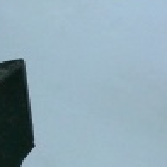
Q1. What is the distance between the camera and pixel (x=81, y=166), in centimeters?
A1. Pixel (x=81, y=166) sits about 28.7 cm away.

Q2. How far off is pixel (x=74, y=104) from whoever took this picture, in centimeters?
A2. 32.2 cm, roughly.

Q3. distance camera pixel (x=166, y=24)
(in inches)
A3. Roughly 14.0 in.

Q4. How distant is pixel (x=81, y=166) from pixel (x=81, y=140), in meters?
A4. 0.021 m or so.

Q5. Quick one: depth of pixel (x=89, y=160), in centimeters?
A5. Roughly 28.8 cm from the viewpoint.

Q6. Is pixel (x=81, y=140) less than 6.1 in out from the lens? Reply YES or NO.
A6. NO

